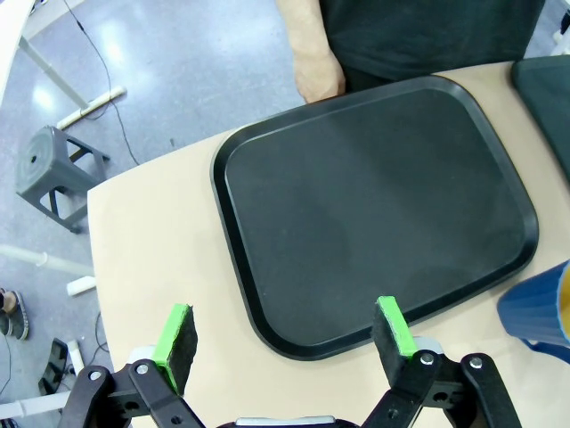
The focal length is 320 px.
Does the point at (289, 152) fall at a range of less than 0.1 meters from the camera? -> No.
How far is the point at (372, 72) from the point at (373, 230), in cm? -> The distance of the point at (372, 72) from the point at (373, 230) is about 26.0 centimeters.
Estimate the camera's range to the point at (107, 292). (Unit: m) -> The point at (107, 292) lies at roughly 0.339 meters from the camera.
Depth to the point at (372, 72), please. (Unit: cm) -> Looking through the camera, the point at (372, 72) is about 43.8 centimeters away.
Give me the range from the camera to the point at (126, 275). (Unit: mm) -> The distance between the lens and the point at (126, 275) is 343 millimeters.
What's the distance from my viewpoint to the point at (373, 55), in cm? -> Looking through the camera, the point at (373, 55) is about 40.9 centimeters away.
